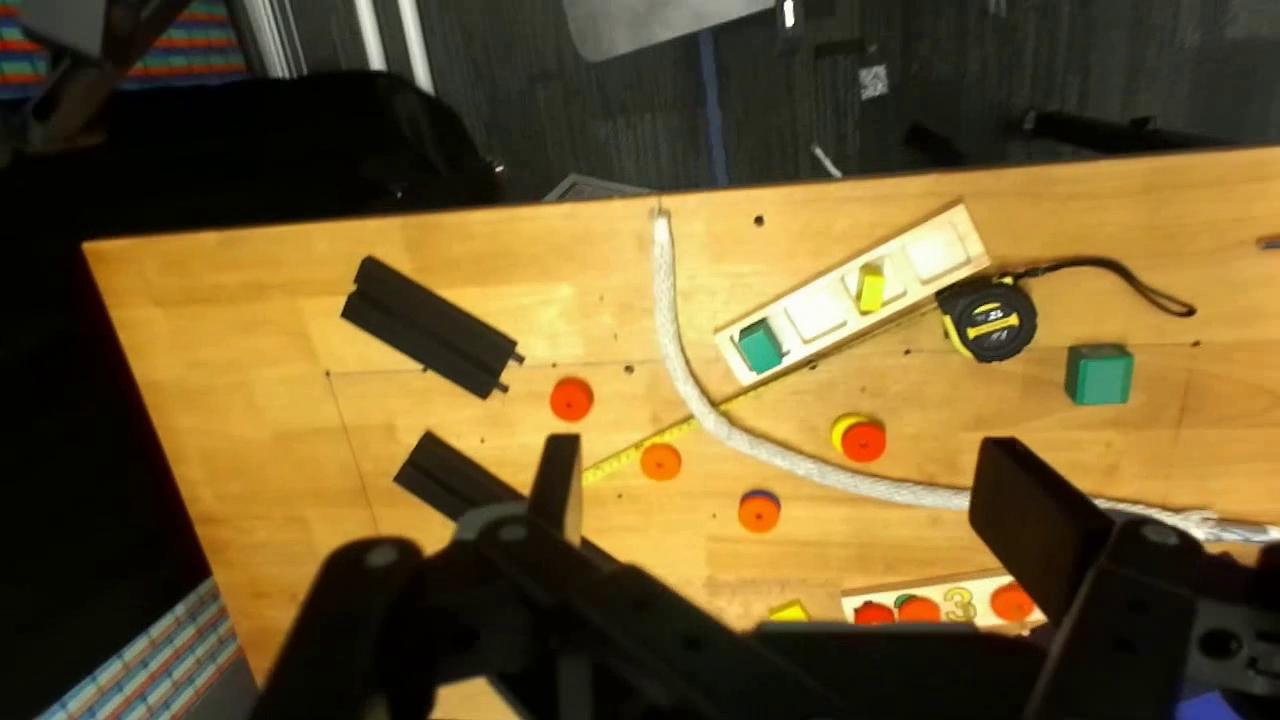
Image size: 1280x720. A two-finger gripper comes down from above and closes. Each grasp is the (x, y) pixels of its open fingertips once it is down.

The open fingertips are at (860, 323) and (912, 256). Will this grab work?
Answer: No

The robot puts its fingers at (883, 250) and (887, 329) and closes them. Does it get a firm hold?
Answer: Yes

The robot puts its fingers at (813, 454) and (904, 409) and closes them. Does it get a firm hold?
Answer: No

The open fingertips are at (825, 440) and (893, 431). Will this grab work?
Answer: Yes

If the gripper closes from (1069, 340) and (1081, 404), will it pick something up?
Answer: Yes

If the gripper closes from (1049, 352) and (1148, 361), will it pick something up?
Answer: Yes

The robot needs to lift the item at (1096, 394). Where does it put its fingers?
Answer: [[1052, 367], [1137, 372]]

